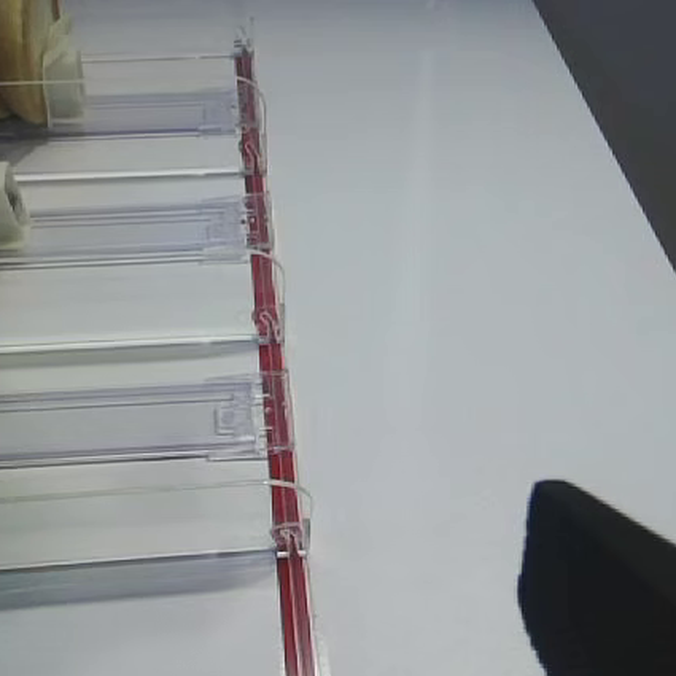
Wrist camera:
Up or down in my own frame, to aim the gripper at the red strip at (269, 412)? Down.
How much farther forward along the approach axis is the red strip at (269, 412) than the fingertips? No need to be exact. About 20 cm.
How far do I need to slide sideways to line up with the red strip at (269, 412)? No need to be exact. 1 cm right.
